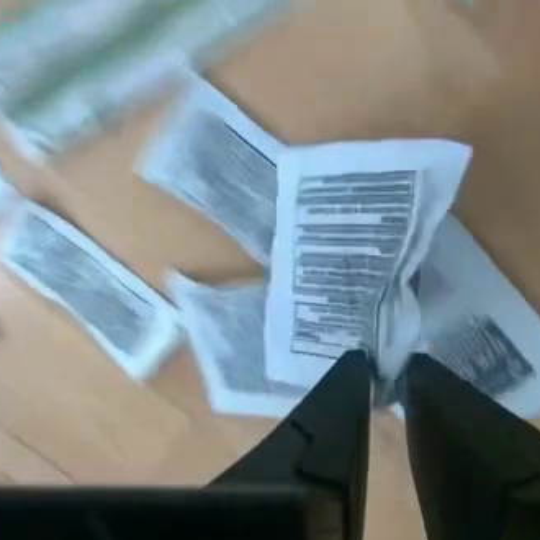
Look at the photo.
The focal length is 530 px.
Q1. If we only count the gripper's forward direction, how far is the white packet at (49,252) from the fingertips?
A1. Still 5.7 centimeters.

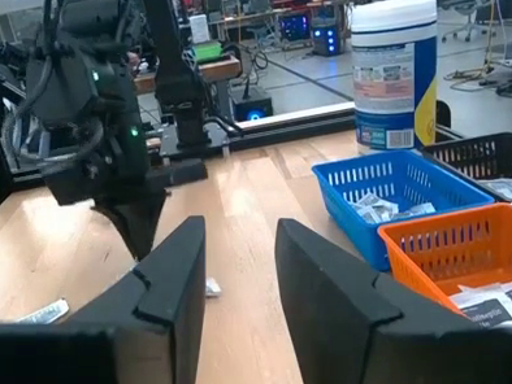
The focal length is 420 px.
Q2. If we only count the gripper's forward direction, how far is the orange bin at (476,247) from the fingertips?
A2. Still 22.3 centimeters.

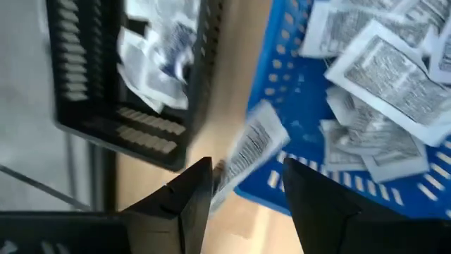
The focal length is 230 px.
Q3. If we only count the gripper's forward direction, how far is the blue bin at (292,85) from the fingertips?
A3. Still 5.0 centimeters.

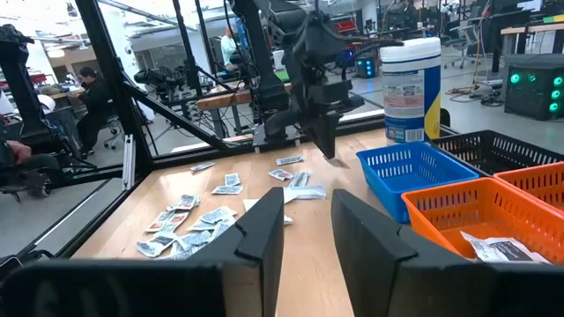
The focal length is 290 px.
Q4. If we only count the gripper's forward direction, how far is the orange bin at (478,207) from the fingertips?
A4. Still 21.6 centimeters.

